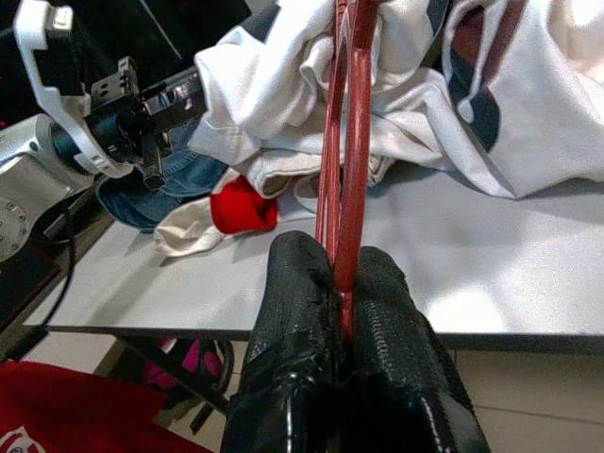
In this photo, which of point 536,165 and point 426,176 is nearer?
point 536,165

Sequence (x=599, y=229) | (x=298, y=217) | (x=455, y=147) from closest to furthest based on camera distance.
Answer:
(x=599, y=229)
(x=455, y=147)
(x=298, y=217)

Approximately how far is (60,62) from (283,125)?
5.40 inches

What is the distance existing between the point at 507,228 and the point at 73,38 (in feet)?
0.87

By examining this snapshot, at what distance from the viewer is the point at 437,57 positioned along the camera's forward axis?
0.27 metres

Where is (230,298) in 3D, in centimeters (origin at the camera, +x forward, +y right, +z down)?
(32.7, -5.9, 6.4)

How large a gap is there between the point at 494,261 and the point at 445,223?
42 millimetres

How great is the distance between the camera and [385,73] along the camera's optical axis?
26.6 centimetres

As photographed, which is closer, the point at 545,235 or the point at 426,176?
the point at 545,235

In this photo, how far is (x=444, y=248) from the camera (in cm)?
23.7

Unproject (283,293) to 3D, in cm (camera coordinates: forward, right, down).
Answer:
(6.6, -0.3, 1.2)

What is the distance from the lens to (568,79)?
7.38 inches

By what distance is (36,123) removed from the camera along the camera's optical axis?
0.849ft

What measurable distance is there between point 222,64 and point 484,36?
16.1cm

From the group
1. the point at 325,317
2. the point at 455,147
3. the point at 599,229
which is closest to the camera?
the point at 325,317

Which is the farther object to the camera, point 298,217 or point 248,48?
point 298,217

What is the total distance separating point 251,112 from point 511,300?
0.19 metres

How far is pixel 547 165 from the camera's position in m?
0.21

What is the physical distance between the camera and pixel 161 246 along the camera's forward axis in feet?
1.45

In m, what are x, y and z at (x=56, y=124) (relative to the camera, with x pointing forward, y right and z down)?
(0.265, -0.168, -0.069)

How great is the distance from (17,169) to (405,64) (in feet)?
0.88

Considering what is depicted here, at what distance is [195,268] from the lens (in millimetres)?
392

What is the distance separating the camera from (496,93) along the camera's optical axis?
21.8 centimetres
